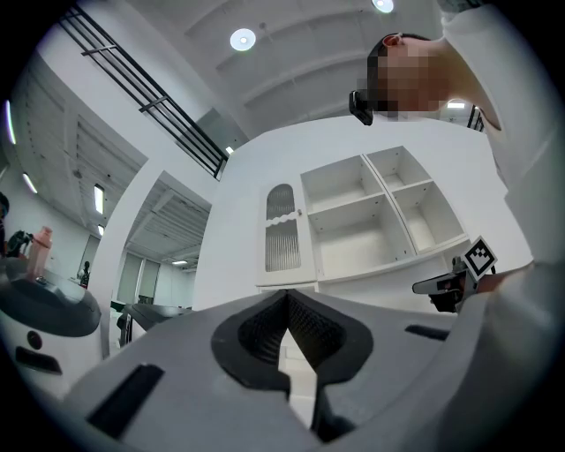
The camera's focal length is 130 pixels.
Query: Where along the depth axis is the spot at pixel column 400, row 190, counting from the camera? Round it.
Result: Approximately 50 cm.
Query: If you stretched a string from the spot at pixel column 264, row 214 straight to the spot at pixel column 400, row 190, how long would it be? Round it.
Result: Approximately 73 cm.
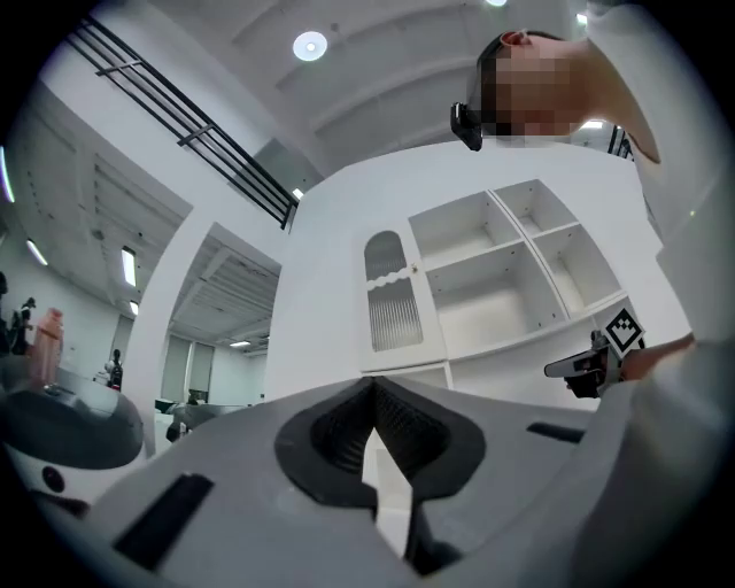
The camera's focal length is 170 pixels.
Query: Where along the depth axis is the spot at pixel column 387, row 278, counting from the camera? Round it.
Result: Approximately 69 cm.
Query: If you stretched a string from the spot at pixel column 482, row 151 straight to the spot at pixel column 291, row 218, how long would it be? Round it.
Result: Approximately 244 cm.
